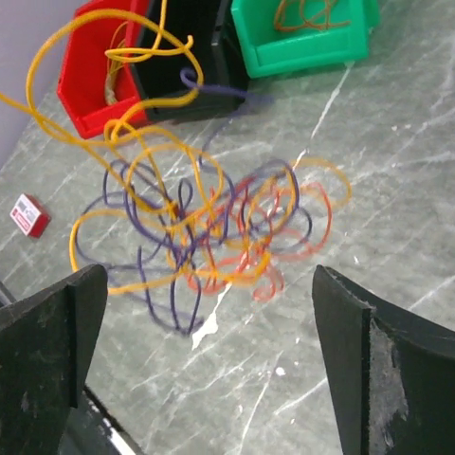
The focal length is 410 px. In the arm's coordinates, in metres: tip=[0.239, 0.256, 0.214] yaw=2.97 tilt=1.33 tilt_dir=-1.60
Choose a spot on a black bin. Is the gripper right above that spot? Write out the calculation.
Black bin: pixel (224, 71)
Spot straight below the gripper: (354, 345)
Offset right in the picture ≈ -0.077 m
Offset up in the picture ≈ 0.255 m
Picture right, in the arm's axes = (cos(yaw), sin(yaw)) = (cos(2.97), sin(2.97)) = (-0.985, 0.171)
Picture up, in the arm's axes = (-sin(yaw), cos(yaw)) = (-0.171, -0.985)
Move = offset right × picture right + offset up × picture up = -0.077 × (-0.985, 0.171) + 0.255 × (-0.171, -0.985) = (0.032, -0.264) m
New position = tip + move = (0.239, 0.256) + (0.032, -0.264) = (0.271, -0.008) m
Length of the move = √(0.032² + (-0.264)²) = 0.266 m
Lined up (within 0.02 m)? 0.266 ≥ 0.02, so no
